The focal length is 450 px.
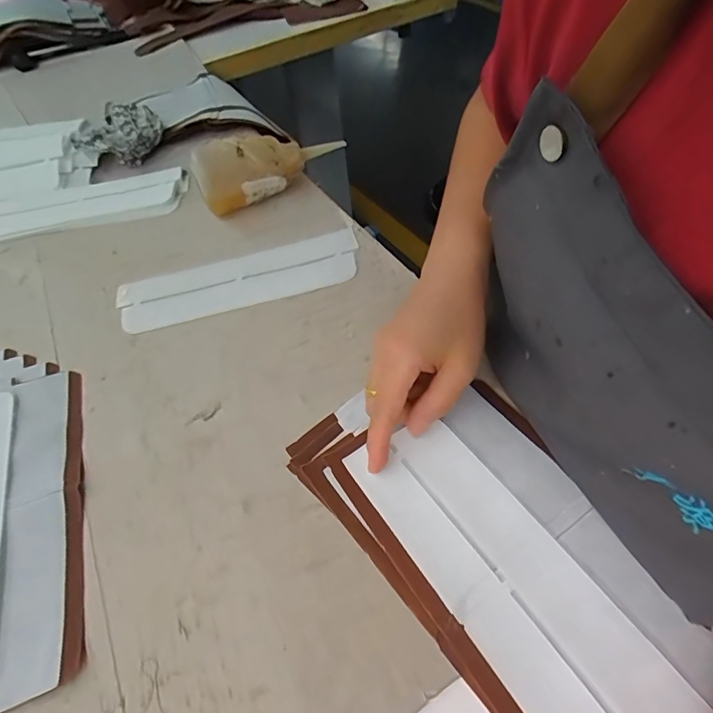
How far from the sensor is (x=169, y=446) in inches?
12.73

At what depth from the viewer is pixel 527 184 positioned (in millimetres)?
219

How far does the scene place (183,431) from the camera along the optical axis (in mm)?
329

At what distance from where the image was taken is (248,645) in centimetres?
24.4

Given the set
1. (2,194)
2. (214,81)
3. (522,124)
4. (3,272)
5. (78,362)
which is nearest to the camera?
(522,124)

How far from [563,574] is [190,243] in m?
0.428

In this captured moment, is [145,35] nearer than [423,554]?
No

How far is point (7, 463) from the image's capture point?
0.321 metres

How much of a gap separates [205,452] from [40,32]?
36.19 inches

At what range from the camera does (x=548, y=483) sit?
27.0 centimetres

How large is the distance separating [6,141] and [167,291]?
1.175 ft

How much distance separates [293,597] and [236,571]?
0.127ft

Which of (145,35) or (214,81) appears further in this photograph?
(145,35)

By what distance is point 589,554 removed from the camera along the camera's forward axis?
247 millimetres

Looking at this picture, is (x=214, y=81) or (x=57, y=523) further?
(x=214, y=81)

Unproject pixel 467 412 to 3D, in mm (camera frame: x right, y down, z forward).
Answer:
(75, 37, 303)

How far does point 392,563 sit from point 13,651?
214 millimetres

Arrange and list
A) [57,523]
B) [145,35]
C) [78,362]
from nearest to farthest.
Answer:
[57,523], [78,362], [145,35]

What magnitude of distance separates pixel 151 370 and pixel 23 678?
0.206m

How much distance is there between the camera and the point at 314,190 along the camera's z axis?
49.2cm

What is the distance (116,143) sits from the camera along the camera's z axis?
544 mm

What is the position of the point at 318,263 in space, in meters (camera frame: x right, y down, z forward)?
(-0.036, -0.088, 0.425)

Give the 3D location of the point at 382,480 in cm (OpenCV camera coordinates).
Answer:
(1.6, 7.9, 28.6)
